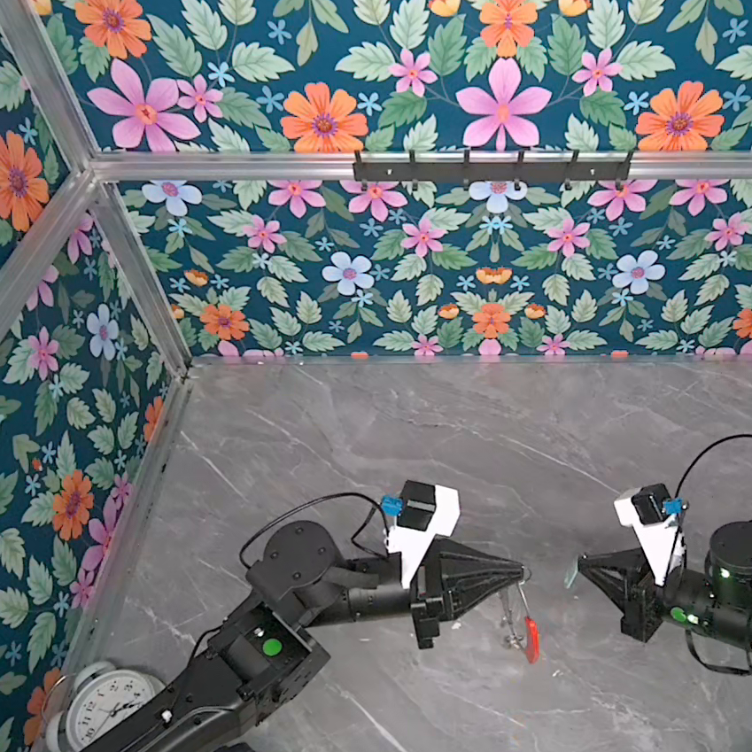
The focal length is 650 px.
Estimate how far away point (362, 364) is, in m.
1.246
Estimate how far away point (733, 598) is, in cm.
57.1
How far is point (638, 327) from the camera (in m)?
1.219
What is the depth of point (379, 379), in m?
1.207
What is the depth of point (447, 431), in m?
1.129
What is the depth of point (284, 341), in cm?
123.8
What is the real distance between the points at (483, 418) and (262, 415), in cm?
39.1
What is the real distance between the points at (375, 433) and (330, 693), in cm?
43.3
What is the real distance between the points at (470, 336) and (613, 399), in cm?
28.9
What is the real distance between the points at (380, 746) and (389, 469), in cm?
42.3
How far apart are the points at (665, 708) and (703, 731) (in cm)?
5.1
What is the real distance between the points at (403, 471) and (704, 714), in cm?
55.7
